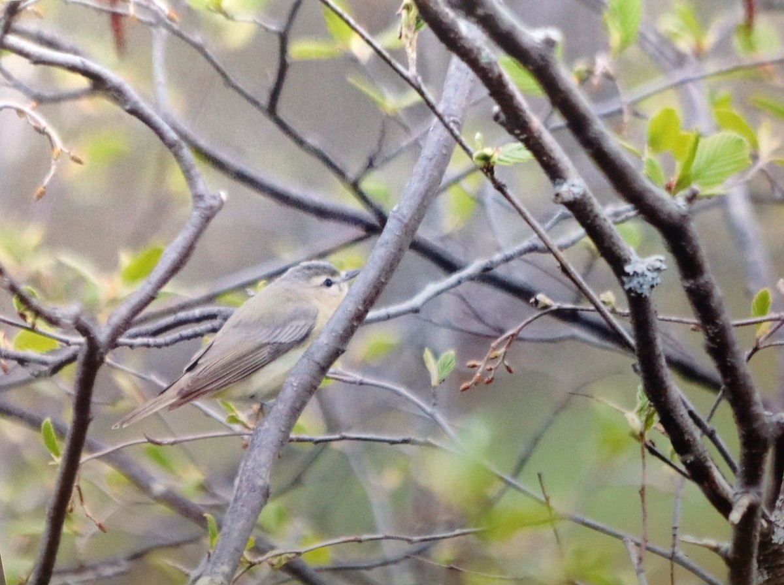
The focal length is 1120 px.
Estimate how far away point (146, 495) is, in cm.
65.0
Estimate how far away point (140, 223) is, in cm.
65.5
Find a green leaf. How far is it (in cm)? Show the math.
Location: (718, 160)
Endpoints: (693, 183), (742, 137)
Apparent size = √((742 − 693)² + (183 − 137)²) = 67 px
True size ≈ 2.8 cm
Distance from the camera = focal length × true size ÷ apparent size = 1120 × 2.8 ÷ 67 = 46.8 cm
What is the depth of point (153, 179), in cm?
66.7
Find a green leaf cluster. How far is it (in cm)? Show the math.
Location: (695, 153)
Endpoints: (645, 151), (749, 155)
Apparent size = √((749 − 645)² + (155 − 151)²) = 104 px
True size ≈ 4.4 cm
Distance from the camera = focal length × true size ÷ apparent size = 1120 × 4.4 ÷ 104 = 47.4 cm
